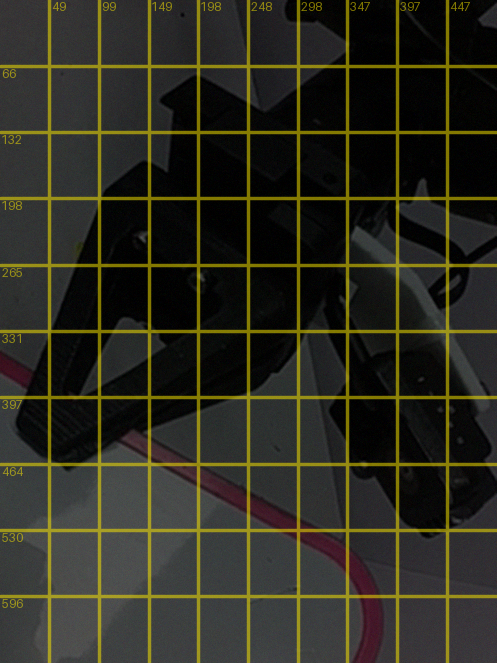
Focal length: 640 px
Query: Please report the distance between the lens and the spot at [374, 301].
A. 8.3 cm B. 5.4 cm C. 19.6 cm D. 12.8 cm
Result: C
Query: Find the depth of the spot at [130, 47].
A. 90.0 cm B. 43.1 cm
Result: B
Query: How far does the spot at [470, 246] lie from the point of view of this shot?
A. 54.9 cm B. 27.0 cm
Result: A
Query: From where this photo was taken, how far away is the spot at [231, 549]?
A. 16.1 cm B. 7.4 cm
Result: A
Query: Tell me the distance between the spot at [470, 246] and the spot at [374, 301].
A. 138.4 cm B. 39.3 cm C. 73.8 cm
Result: B
